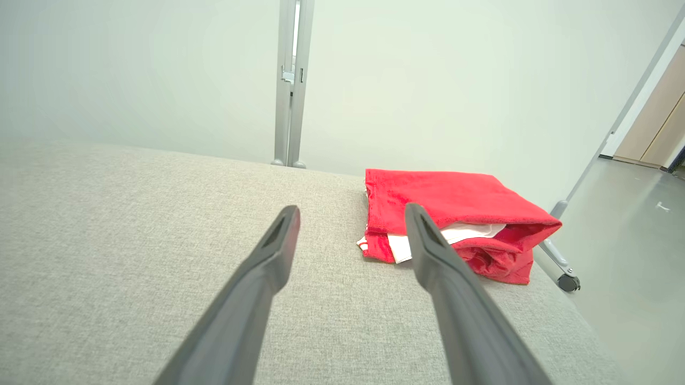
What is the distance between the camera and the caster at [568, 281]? About 814 millimeters
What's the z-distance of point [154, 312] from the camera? About 203 millimeters
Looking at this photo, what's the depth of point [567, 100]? About 745 millimeters
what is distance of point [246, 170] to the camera About 437 millimeters
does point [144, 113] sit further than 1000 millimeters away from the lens No
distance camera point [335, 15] About 635 millimeters
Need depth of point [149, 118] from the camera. About 713 millimeters
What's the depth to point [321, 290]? About 248 millimeters
